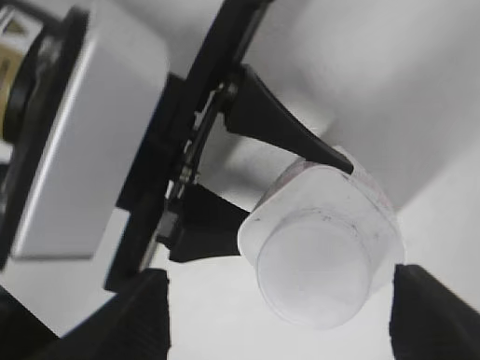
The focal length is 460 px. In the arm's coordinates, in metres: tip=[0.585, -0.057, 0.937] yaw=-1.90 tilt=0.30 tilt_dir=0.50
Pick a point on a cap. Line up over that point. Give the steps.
Cap: pixel (313, 268)
Going straight down, the gripper lands at: (303, 252)
Error right in the picture ~ 0.003 m
Error up in the picture ~ -0.005 m
Picture right, in the arm's axes = (cos(yaw), sin(yaw)) = (cos(-1.90), sin(-1.90)) = (-0.323, -0.946)
Picture up, in the arm's axes = (-sin(yaw), cos(yaw)) = (0.946, -0.323)
Move = error right * picture right + error up * picture up = 0.003 * (-0.323, -0.946) + (-0.005) * (0.946, -0.323) = (-0.006, -0.001) m
Target = tip + move = (0.585, -0.057) + (-0.006, -0.001) = (0.579, -0.058) m
Distance to move = sqrt((-0.006)**2 + (-0.001)**2) = 0.006 m
Lined up already (within 0.02 m)? 0.006 < 0.02, so yes
